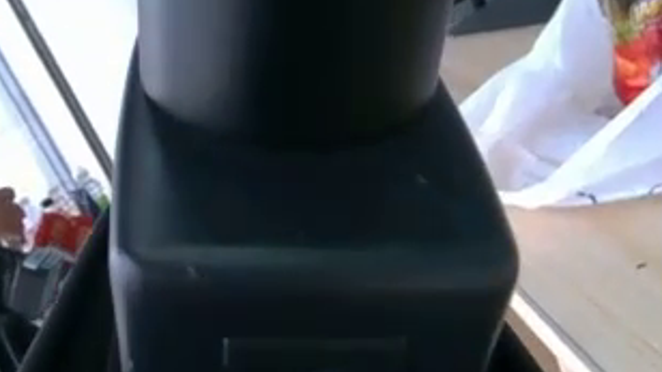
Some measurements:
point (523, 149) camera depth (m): 0.519
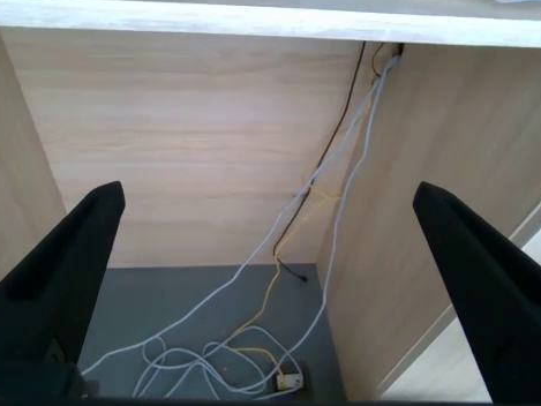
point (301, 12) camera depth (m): 0.251
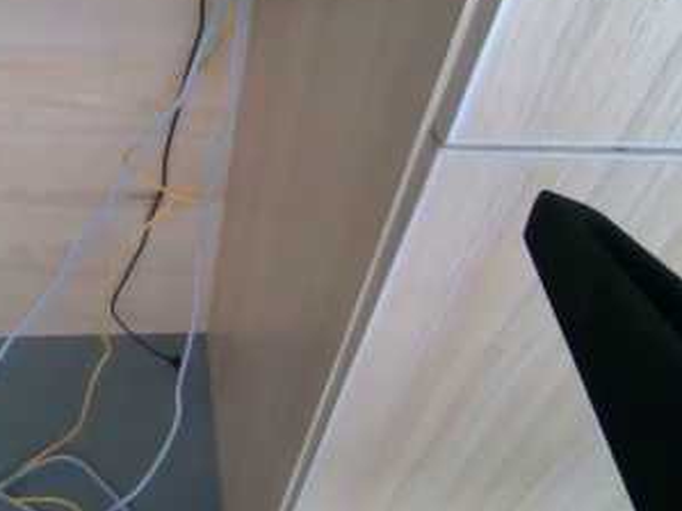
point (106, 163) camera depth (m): 0.896
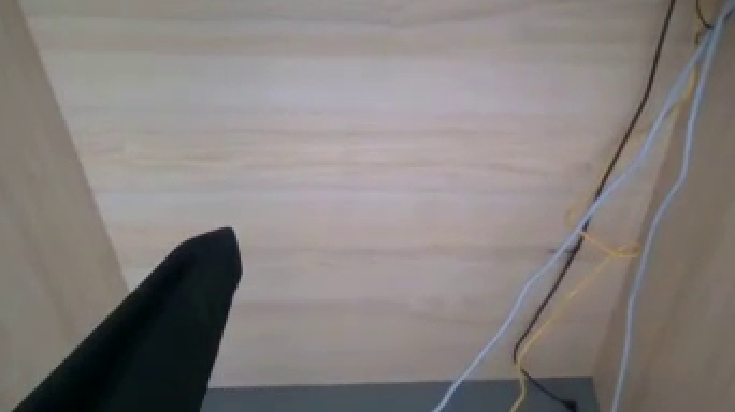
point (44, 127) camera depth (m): 0.793
